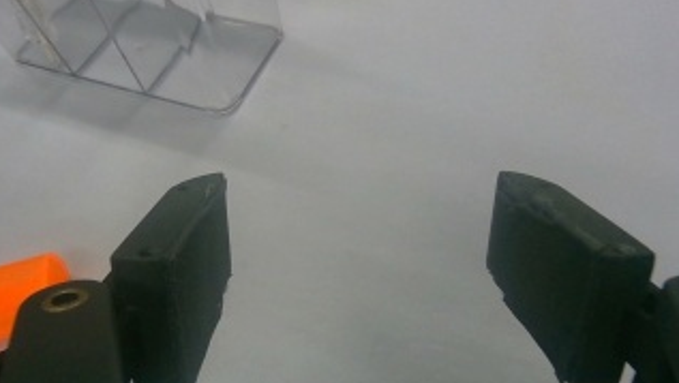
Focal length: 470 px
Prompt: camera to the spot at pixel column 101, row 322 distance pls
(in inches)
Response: approximately 2.4 inches

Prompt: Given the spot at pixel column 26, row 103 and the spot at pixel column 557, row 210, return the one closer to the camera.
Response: the spot at pixel column 557, row 210

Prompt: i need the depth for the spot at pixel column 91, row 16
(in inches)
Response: approximately 6.9 inches

